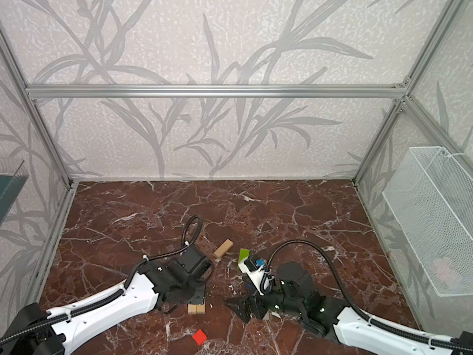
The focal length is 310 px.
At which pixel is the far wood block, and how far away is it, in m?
(224, 246), 1.027 m
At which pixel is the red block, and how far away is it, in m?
(200, 336), 0.847 m
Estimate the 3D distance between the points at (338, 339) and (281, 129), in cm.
74.9
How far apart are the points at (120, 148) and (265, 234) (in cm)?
63.1
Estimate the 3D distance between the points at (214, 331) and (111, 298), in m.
0.451
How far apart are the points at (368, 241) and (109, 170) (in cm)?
101.1
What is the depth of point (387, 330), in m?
0.522
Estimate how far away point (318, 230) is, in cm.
108.9
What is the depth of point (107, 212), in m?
1.140
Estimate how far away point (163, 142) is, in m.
1.150
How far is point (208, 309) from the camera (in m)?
0.903
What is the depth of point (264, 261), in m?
0.709
